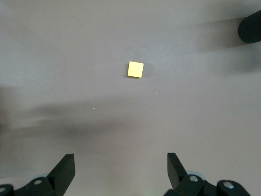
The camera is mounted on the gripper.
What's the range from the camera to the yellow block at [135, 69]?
Around 53.9 centimetres

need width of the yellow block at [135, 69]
Around 5.1 centimetres

